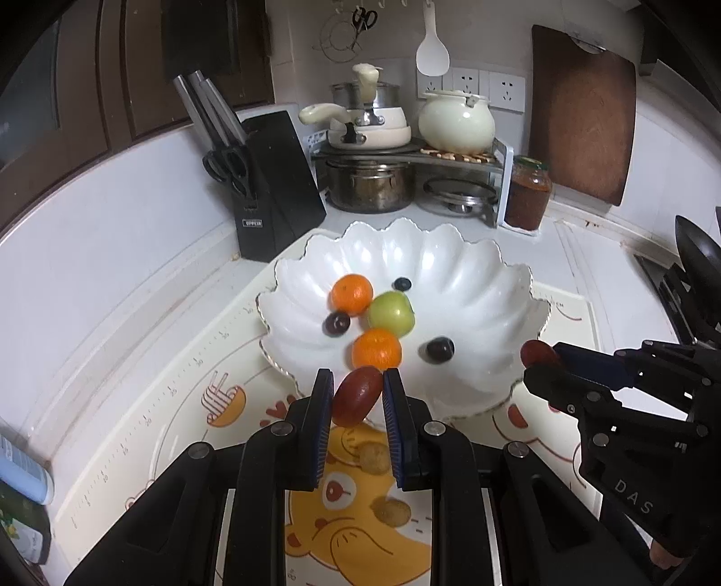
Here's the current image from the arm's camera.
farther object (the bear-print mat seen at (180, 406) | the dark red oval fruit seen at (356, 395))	bear-print mat
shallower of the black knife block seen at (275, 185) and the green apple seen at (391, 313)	green apple
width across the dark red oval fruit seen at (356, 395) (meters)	0.017
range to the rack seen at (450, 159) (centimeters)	43.0
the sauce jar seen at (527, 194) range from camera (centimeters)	42.8
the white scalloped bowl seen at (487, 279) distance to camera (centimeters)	31.2
